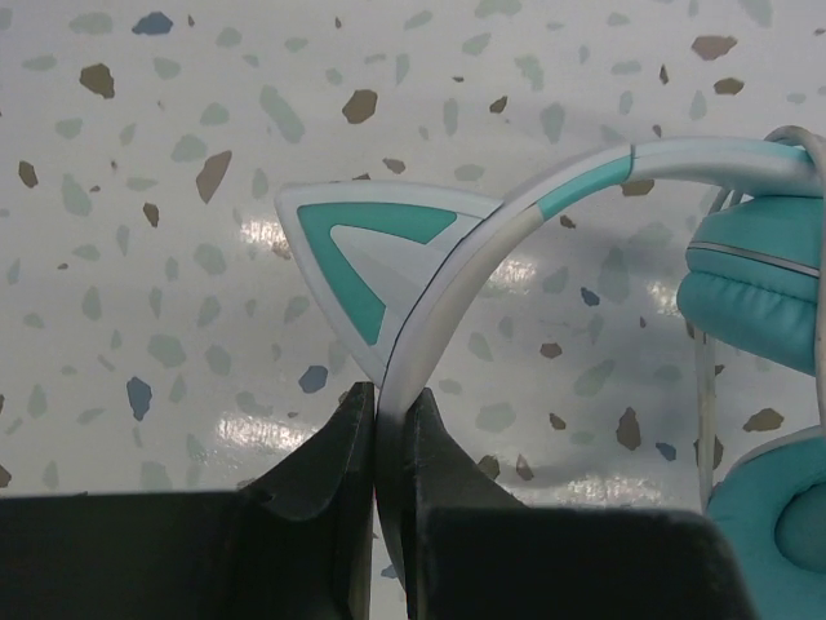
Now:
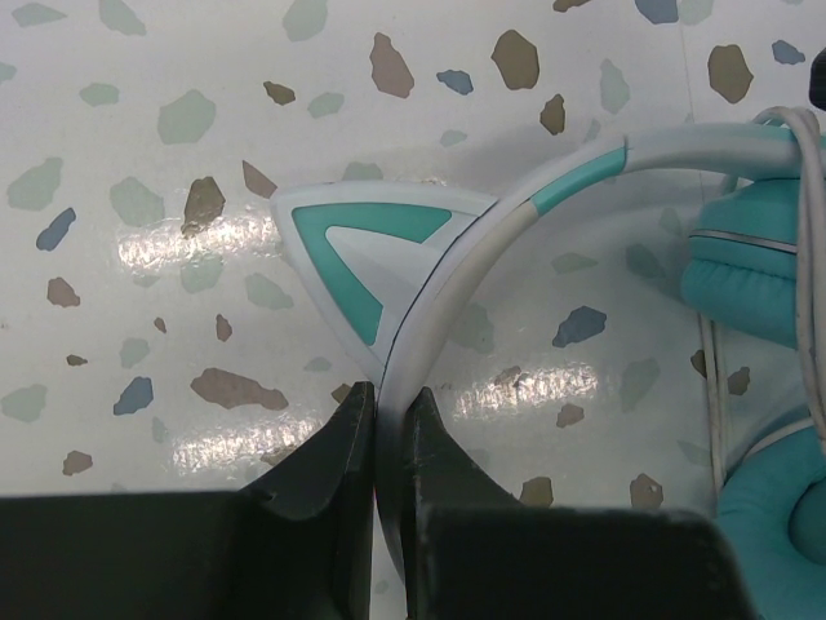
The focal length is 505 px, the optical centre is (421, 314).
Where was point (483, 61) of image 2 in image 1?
[687, 445]
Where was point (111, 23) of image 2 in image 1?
[473, 349]
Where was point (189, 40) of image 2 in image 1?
[515, 373]
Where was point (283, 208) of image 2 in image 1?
moved
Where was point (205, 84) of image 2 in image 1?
[515, 402]
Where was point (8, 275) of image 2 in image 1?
hidden
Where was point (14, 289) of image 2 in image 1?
hidden
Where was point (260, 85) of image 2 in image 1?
[547, 414]
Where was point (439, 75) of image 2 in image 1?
[657, 444]
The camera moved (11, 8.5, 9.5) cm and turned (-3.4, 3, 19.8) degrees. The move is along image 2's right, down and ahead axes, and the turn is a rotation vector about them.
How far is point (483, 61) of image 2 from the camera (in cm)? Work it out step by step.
Match in image 1: (687, 445)
Lens distortion: small
Corrected for the turn = (687, 445) rotated by (3.4, -3, -19.8) degrees = (675, 322)
Disparity in y = 322 - 61 = 261 px
Pixels from centre = 322 - 314 = 8 px
Depth = (focal length * move down - pixels from centre * move ahead) / disparity = (505 * 8.5 - 8 * 9.5) / 261 = (4292.5 - 76) / 261 = 4216.5 / 261 = 16.2 cm
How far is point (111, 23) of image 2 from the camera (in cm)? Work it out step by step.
Match in image 1: (473, 349)
Lens distortion: small
Corrected for the turn = (473, 349) rotated by (3.4, -3, -19.8) degrees = (450, 304)
Disparity in x = 450 - 111 = 339 px
Pixels from centre = 450 - 421 = 29 px
Depth = (focal length * move right - pixels from centre * move ahead) / disparity = (505 * 11 - 29 * 9.5) / 339 = (5555 - 275.5) / 339 = 5279.5 / 339 = 15.6 cm
